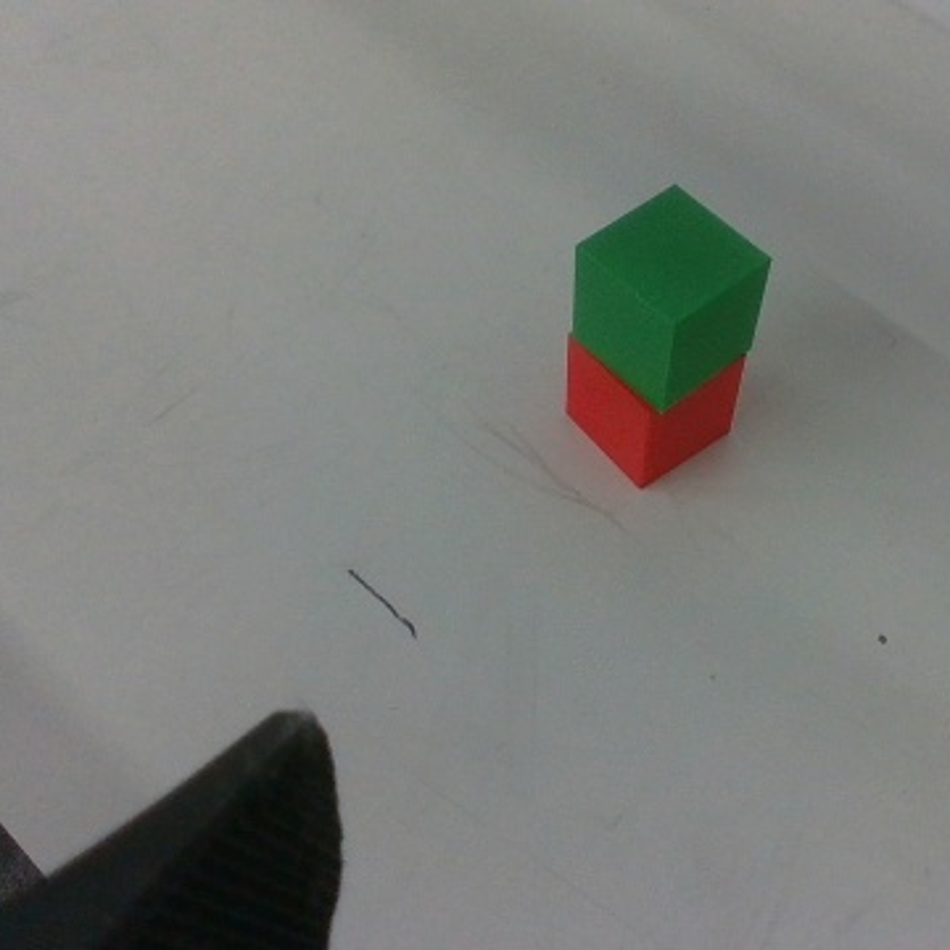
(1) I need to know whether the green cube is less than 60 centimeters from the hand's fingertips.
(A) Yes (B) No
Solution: A
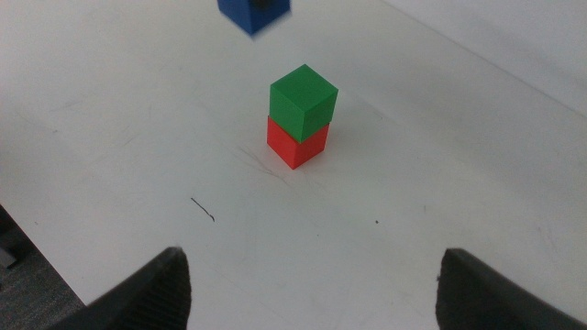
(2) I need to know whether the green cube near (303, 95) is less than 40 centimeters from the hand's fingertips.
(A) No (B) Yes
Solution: B
